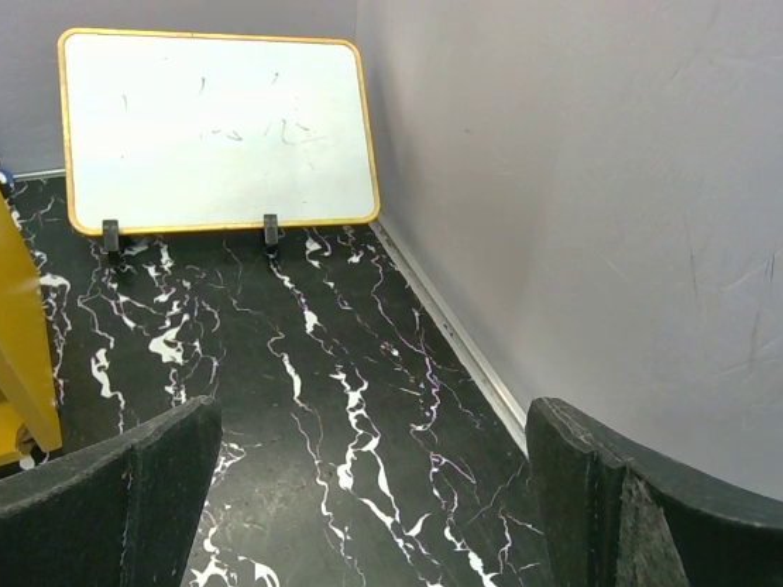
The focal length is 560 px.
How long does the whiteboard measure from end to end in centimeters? 29.6
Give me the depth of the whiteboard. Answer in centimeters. 55.0
